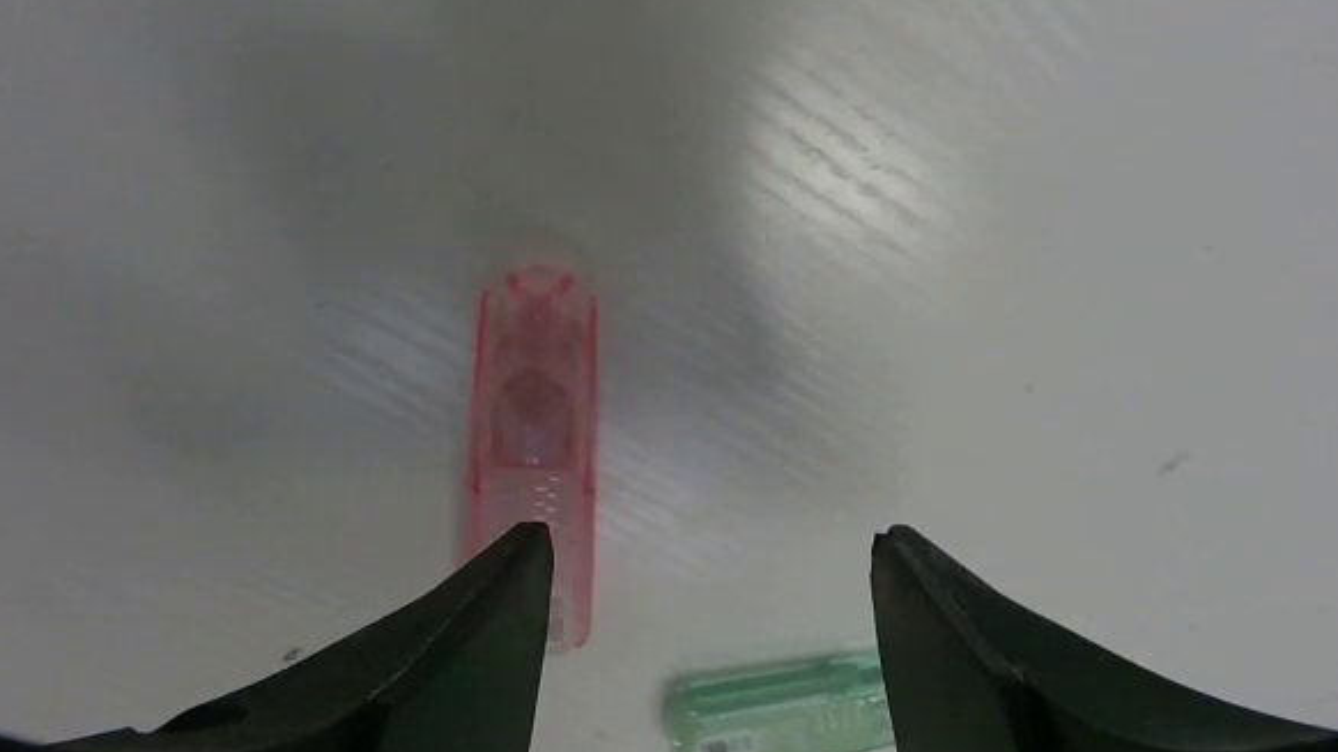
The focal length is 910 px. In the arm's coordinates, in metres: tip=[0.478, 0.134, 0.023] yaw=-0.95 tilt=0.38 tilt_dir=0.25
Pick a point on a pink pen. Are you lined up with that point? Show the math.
Pink pen: pixel (534, 398)
Where the gripper would land: (683, 419)
Offset right in the image ~ -0.028 m
Offset up in the image ~ 0.009 m
Image right, in the arm's axes = (cos(yaw), sin(yaw)) = (cos(-0.95), sin(-0.95)) = (0.582, -0.813)
Image up, in the arm's axes = (-sin(yaw), cos(yaw)) = (0.813, 0.582)
Move = offset right * image right + offset up * image up = -0.028 * (0.582, -0.813) + 0.009 * (0.813, 0.582) = (-0.009, 0.028) m
New position = tip + move = (0.478, 0.134) + (-0.009, 0.028) = (0.469, 0.162) m
Distance to move = sqrt((-0.009)**2 + 0.028**2) = 0.029 m
Lined up (within 0.02 m)? 0.029 >= 0.02, so no
